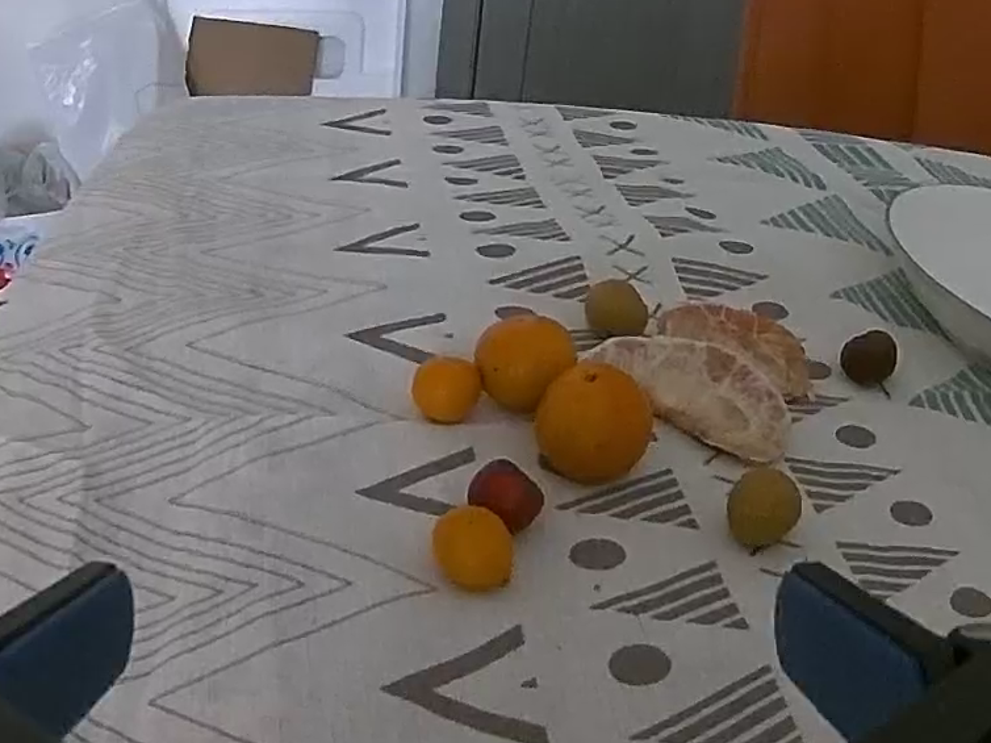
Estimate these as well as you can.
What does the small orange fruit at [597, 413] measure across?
around 4.0cm
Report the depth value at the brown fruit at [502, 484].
around 30.5cm
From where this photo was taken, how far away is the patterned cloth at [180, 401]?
around 35.0cm
